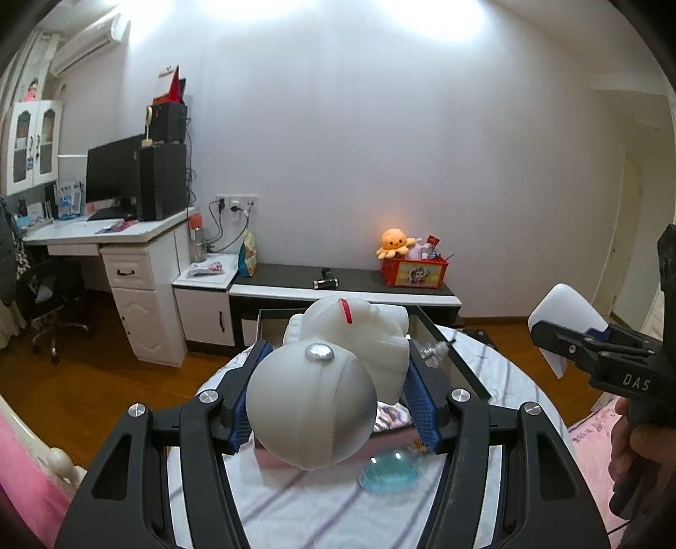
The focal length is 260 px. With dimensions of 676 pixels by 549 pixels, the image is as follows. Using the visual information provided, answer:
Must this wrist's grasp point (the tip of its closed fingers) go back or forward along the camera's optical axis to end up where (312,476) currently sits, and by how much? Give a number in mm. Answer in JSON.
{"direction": "forward", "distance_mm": 84}

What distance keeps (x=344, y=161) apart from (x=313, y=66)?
0.584 meters

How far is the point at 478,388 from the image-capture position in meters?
0.279

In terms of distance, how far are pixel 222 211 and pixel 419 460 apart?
1437 millimetres

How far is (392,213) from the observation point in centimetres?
141.4

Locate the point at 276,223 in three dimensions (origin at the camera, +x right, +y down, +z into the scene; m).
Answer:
(-0.305, -0.302, 1.400)

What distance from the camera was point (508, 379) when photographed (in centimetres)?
34.9

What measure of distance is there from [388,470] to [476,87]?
1828 mm

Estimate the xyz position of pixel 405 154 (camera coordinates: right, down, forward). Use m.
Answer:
(0.405, -0.678, 1.278)

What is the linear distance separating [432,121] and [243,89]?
3.456ft

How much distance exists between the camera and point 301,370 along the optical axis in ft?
0.251

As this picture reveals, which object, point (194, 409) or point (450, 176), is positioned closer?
point (194, 409)

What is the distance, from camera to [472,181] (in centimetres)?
134.7

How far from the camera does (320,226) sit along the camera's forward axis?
142.2cm

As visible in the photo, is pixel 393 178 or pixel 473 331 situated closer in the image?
pixel 393 178

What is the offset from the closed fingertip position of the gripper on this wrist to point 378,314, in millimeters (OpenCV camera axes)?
(18, -21, -35)

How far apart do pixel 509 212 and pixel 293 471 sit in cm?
186.3

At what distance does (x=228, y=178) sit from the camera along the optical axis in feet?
4.183

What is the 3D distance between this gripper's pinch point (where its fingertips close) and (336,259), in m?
1.384

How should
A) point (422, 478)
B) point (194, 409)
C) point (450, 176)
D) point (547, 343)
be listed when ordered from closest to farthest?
1. point (194, 409)
2. point (547, 343)
3. point (422, 478)
4. point (450, 176)

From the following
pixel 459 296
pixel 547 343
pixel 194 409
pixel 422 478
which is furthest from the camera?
pixel 459 296

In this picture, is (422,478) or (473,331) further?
(473,331)

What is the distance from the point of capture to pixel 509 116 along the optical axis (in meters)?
1.157

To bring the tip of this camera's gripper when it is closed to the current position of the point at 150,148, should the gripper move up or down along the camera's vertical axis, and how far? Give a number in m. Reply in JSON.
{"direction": "up", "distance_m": 0.622}

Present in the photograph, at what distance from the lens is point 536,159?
1272 mm

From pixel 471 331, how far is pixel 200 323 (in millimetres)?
1778

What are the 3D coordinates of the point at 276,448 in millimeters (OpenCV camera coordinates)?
(-18, 54, 68)
